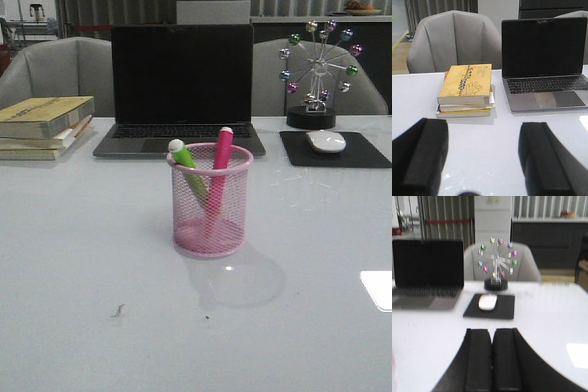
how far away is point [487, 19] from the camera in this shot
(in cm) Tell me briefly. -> Point [487, 19] lies at roughly 113.2 cm from the camera.
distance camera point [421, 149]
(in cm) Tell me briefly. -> The distance between the lens and point [421, 149] is 8.9 cm.
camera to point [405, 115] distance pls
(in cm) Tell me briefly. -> The z-distance from the camera to point [405, 115] is 65.9 cm.
